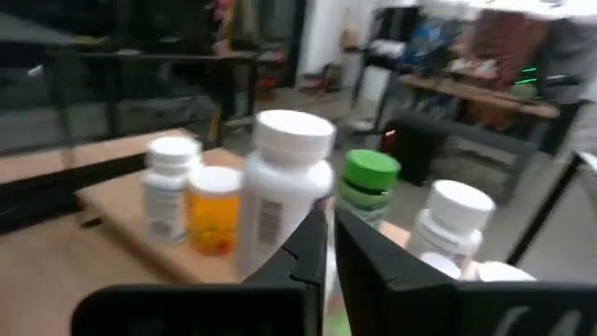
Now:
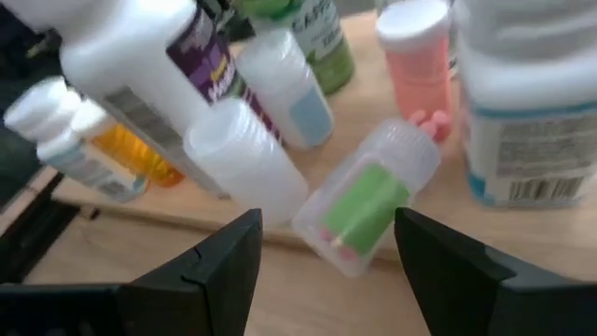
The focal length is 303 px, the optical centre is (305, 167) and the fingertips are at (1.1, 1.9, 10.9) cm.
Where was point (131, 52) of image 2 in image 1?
[299, 192]
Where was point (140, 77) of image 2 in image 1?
[292, 204]
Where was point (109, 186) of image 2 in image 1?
[161, 225]
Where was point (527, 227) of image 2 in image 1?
out of view
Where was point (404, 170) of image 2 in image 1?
out of view
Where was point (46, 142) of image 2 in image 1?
[159, 174]
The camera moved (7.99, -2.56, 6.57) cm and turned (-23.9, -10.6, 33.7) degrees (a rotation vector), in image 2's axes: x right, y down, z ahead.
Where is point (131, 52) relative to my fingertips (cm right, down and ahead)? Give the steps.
Same point in image 1: (299, 192)
Lens distortion: small
Corrected for the turn = (299, 192) rotated by (23.9, 10.6, -33.7) degrees = (332, 50)
Disparity in x = 332 − 131 = 201 px
Pixels from centre = 332 − 305 = 27 px
Depth = (focal length × move right − pixels from centre × move ahead) ÷ disparity = (303 × 7.99 − 27 × 6.57) ÷ 201 = (2420.97 − 177.39) ÷ 201 = 2243.58 ÷ 201 = 11.2 cm
Right of the camera ≈ -6.6 cm
Down from the camera ≈ -4.3 cm
From the fingertips = (right, down, depth) − fingertips = (-6.6, -4.3, 11.2) − (1.1, 1.9, 10.9) = (-7.7, -6.2, 0.3) cm
Is that point where the fingertips would close? no
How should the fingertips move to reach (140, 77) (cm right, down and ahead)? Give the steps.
Same point in image 1: (292, 204)
Lens distortion: small
Corrected for the turn = (292, 204) rotated by (23.9, 10.6, -33.7) degrees = (332, 66)
Disparity in x = 332 − 140 = 192 px
Pixels from centre = 332 − 305 = 27 px
Depth = (focal length × move right − pixels from centre × move ahead) ÷ disparity = (303 × 7.99 − 27 × 6.57) ÷ 192 = (2420.97 − 177.39) ÷ 192 = 2243.58 ÷ 192 = 11.7 cm
Right of the camera = (x − centre x) × depth ÷ focal length = (140 − 305) × 11.7 ÷ 303 = -6.4 cm
Down from the camera = (y − centre y) × depth ÷ focal length = (77 − 167) × 11.7 ÷ 303 = -3.5 cm
From the fingertips = (right, down, depth) − fingertips = (-6.4, -3.5, 11.7) − (1.1, 1.9, 10.9) = (-7.5, -5.4, 0.8) cm
Is that point where the fingertips would close? no
